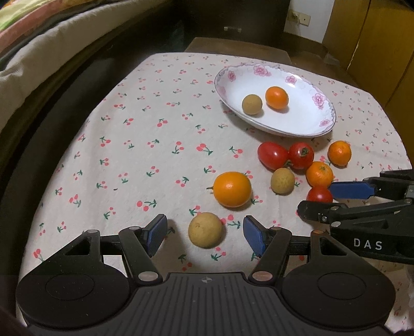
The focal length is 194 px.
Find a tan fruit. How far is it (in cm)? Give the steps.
Position in the image: (205, 229)
Endpoints: (201, 248), (210, 212)
Span in pixels = √((210 − 201)² + (248 − 212)²) = 37 px
True span ≈ 3.0 cm
Distance = focal length × true span ÷ span in pixels = 194 × 3.0 ÷ 37 = 15.7 cm
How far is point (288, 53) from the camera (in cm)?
105.5
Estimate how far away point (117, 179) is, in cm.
18.9
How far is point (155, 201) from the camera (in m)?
0.181
